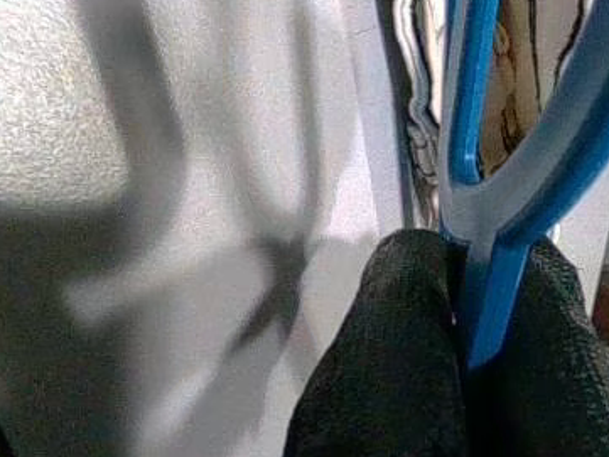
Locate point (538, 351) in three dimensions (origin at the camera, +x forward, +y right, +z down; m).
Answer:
(0.065, 0.023, 0.012)

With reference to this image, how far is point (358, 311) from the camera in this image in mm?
72

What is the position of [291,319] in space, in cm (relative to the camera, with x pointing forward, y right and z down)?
(12.7, -0.2, 1.6)

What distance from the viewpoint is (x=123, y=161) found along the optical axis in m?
0.090

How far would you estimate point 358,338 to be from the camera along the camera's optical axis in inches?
2.69

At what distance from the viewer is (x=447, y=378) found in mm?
63

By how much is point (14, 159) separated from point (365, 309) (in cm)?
4.2

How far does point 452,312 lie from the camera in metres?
0.071

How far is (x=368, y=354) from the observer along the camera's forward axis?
0.066 meters

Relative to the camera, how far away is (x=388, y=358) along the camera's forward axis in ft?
0.211

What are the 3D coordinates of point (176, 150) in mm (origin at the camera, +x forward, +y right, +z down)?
(98, -18, -11)

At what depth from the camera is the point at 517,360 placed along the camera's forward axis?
0.066m

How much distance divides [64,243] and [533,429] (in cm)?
5.6

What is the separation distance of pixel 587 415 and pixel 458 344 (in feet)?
0.048

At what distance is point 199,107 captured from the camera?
0.334ft
